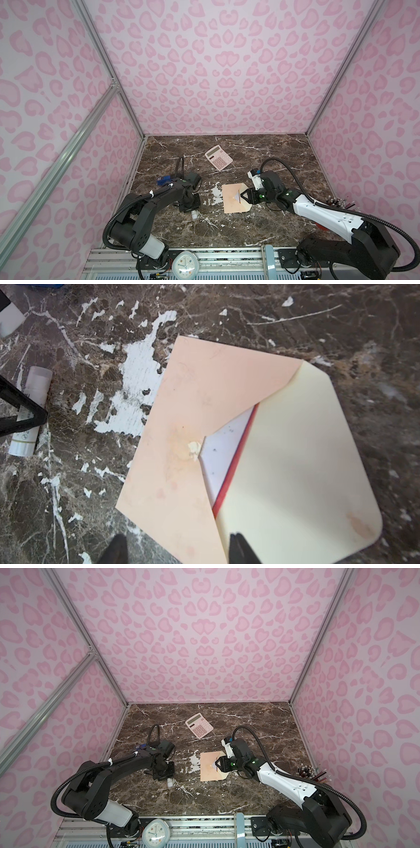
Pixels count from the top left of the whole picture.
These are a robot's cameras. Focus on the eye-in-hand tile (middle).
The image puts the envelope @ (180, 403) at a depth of 214 millimetres.
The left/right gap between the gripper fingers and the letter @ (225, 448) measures 40 millimetres to the right.
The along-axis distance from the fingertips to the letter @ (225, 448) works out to 87 millimetres.
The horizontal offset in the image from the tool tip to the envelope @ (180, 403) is 6 millimetres to the right.
